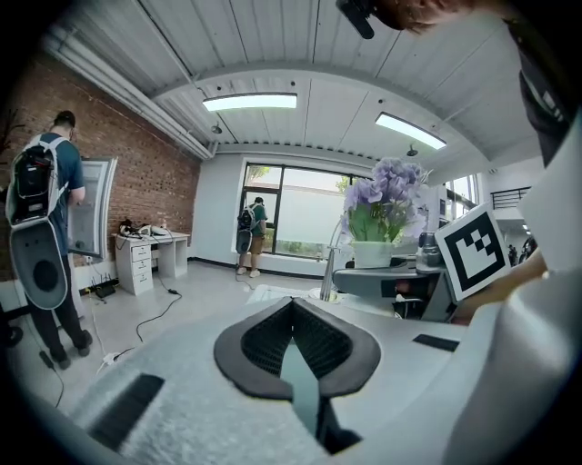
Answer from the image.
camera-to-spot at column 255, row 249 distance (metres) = 2.5
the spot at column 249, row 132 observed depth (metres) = 2.3
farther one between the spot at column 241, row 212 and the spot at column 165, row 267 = spot at column 241, row 212
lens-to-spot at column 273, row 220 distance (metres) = 3.1
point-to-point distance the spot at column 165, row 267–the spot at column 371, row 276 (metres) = 2.9
